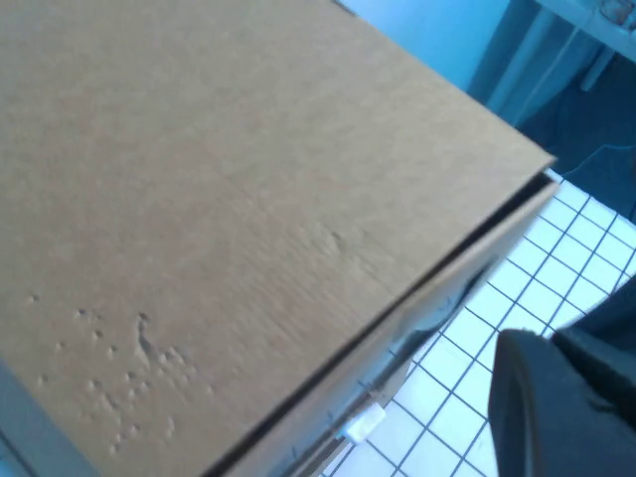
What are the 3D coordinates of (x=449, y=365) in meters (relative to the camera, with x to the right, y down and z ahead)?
(0.123, 0.115, 0.576)

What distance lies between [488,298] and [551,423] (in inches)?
22.44

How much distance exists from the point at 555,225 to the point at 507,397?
658 mm

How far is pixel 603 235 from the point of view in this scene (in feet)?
2.366

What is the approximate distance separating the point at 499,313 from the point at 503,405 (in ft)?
1.763

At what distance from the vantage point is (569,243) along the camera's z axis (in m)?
0.702

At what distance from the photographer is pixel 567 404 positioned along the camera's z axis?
0.087 meters

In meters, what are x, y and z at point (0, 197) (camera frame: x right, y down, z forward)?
(-0.117, -0.017, 0.224)

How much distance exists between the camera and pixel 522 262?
67.1 cm

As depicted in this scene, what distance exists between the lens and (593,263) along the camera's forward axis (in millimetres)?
689

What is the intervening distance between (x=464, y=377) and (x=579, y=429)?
511mm

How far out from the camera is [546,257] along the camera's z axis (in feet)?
2.240

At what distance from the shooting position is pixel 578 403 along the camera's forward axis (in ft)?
0.288

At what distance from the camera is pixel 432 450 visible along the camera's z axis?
522mm

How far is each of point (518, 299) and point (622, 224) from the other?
0.665 feet

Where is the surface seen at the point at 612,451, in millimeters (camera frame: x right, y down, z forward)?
(36, 26, 76)

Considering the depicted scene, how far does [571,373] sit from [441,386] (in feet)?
1.589

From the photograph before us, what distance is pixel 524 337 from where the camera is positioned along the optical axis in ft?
0.372
